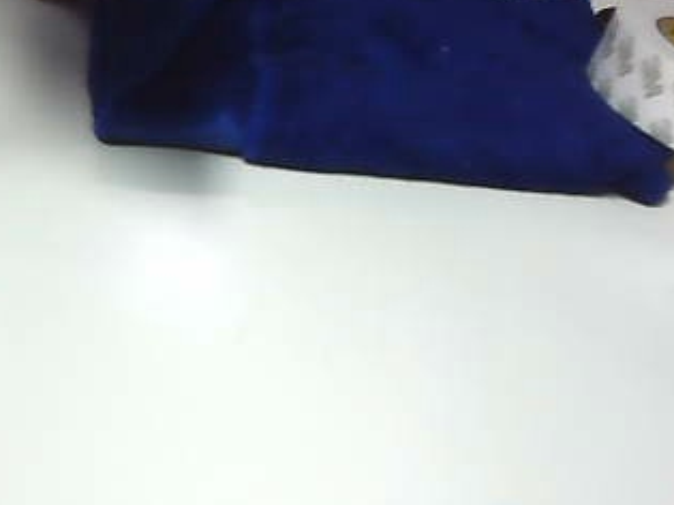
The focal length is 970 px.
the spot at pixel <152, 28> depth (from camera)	40.7 cm
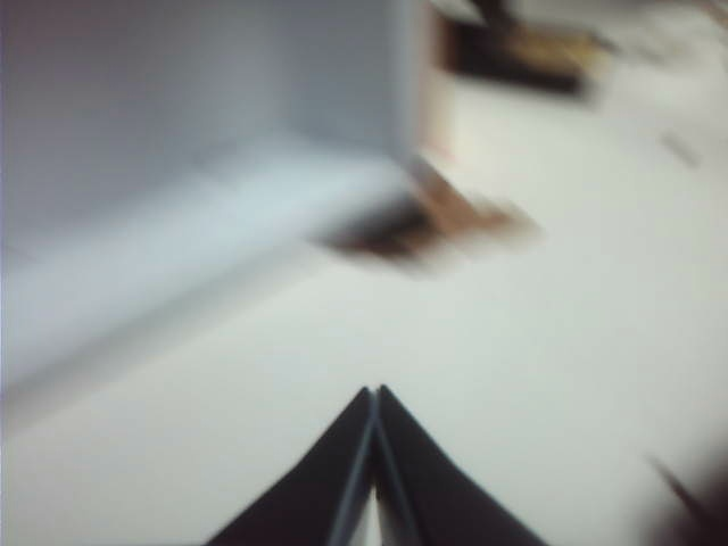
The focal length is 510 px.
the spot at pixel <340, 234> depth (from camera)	22.5 cm
